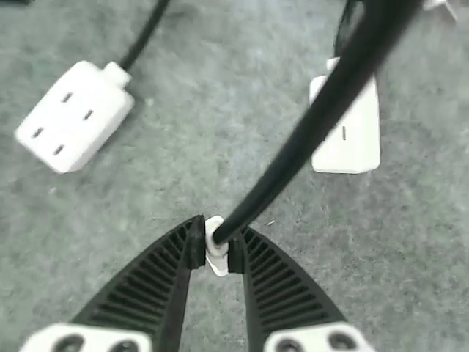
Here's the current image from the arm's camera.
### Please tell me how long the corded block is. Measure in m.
Roughly 0.060 m.

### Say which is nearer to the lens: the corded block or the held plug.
The held plug.

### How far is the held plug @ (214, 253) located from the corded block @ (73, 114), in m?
Roughly 0.097 m.

